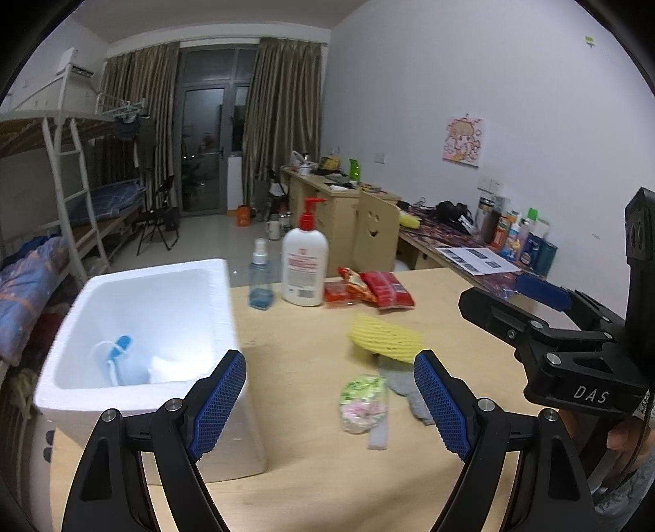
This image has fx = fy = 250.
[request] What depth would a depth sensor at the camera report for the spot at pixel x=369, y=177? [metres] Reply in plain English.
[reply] 2.2 m from the camera.
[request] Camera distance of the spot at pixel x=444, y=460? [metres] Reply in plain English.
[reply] Approximately 0.2 m.
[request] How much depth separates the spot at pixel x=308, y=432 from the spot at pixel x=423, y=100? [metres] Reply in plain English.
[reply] About 1.1 m further away.
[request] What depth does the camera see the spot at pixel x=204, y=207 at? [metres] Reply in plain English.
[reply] It's roughly 3.3 m from the lens.
